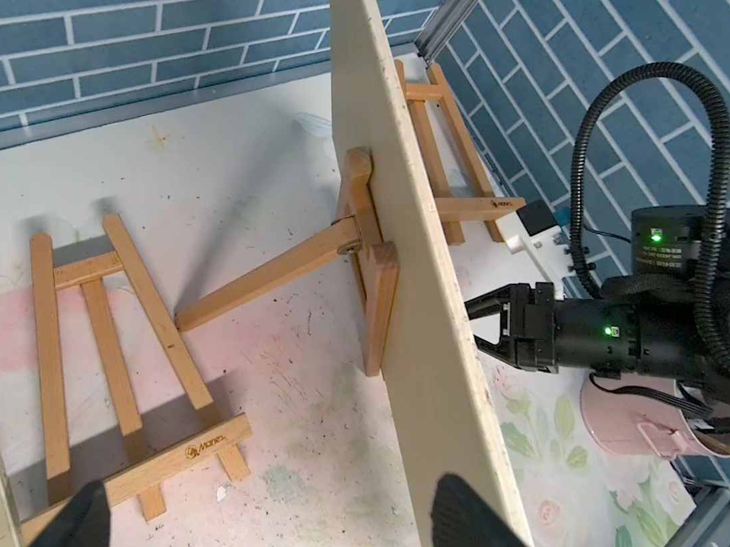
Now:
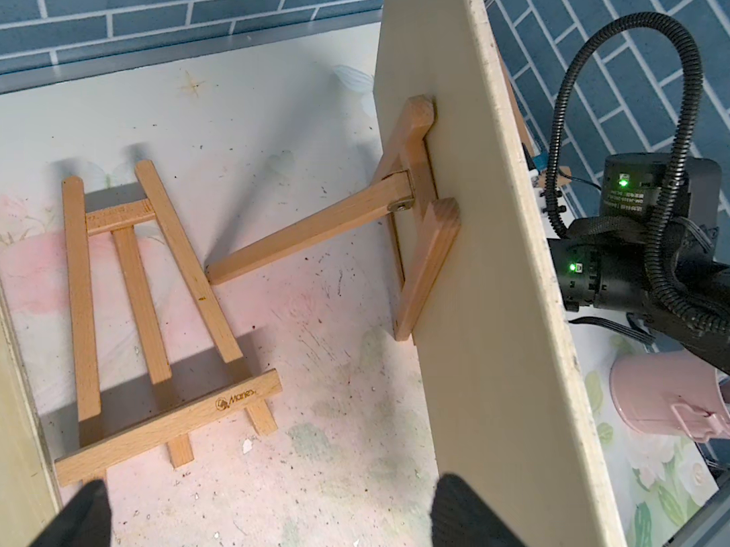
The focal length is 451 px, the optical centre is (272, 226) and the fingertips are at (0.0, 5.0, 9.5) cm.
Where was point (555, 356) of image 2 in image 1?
[469, 391]
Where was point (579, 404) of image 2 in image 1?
[492, 435]
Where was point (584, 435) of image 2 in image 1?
[499, 464]
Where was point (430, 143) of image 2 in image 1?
[373, 190]
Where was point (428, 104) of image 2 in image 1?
[365, 155]
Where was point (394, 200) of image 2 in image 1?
[343, 244]
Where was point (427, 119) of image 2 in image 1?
[365, 169]
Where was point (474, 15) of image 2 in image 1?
[387, 80]
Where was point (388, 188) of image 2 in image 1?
[336, 233]
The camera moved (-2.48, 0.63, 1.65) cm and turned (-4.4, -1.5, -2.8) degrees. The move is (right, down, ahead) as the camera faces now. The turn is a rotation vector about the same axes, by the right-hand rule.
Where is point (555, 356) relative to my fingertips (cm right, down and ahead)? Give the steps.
In image 1: (469, 391)
Lens distortion: small
With the camera's turn undone = (469, 391) rotated by (4.4, 1.5, 2.8) degrees = (471, 364)
Disparity in x = 471 - 555 = -84 px
Pixels from centre = 471 - 272 = 199 px
Depth = (focal length × move right - pixels from centre × move ahead) / disparity = (451 × (-2.48) - 199 × 1.65) / (-84) = (-1118.48 - 328.35) / (-84) = -1446.83 / (-84) = 17.2 cm
Right of the camera ≈ 10.8 cm
Down from the camera ≈ 4.6 cm
Offset = (right, down, depth) - fingertips = (10.8, 4.6, 17.2) - (0.0, 5.0, 9.5) = (10.8, -0.4, 7.7) cm
Between the fingers? no
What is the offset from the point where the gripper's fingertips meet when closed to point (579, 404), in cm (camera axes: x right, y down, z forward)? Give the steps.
In image 1: (492, 435)
Lens distortion: small
With the camera's turn undone = (492, 435) rotated by (4.4, 1.5, 2.8) degrees = (490, 407)
Disparity in x = 490 - 579 = -89 px
Pixels from centre = 490 - 272 = 218 px
Depth = (focal length × move right - pixels from centre × move ahead) / disparity = (451 × (-2.48) - 218 × 1.65) / (-89) = (-1118.48 - 359.7) / (-89) = -1478.18 / (-89) = 16.6 cm
Right of the camera ≈ 11.3 cm
Down from the camera ≈ 6.1 cm
Offset = (right, down, depth) - fingertips = (11.3, 6.1, 16.6) - (0.0, 5.0, 9.5) = (11.3, 1.1, 7.1) cm
Between the fingers? no
